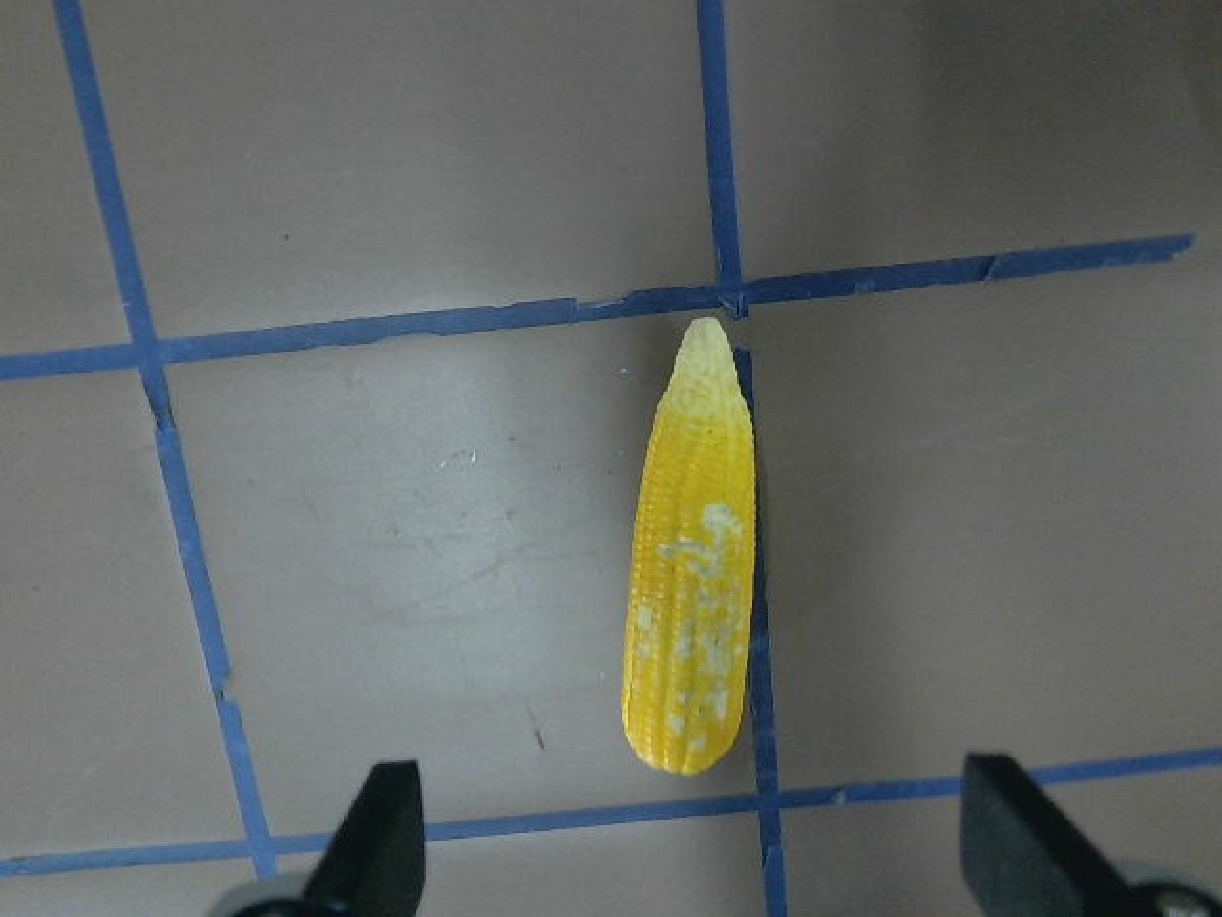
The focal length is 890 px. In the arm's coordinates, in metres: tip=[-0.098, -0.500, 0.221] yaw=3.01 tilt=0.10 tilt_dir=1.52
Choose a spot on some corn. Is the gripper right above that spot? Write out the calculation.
Corn: pixel (694, 539)
Spot straight below the gripper: (647, 511)
Error right in the picture ≈ 0.016 m
Error up in the picture ≈ -0.010 m
Picture right, in the arm's axes = (cos(yaw), sin(yaw)) = (cos(3.01), sin(3.01)) = (-0.991, 0.131)
Picture up, in the arm's axes = (-sin(yaw), cos(yaw)) = (-0.131, -0.991)
Move = error right * picture right + error up * picture up = 0.016 * (-0.991, 0.131) + (-0.010) * (-0.131, -0.991) = (-0.015, 0.012) m
Goal = tip + move = (-0.098, -0.500) + (-0.015, 0.012) = (-0.113, -0.488) m
Length of the move = sqrt((-0.015)^2 + 0.012^2) = 0.019 m
Lined up (within 0.02 m)? 0.019 < 0.02, so yes
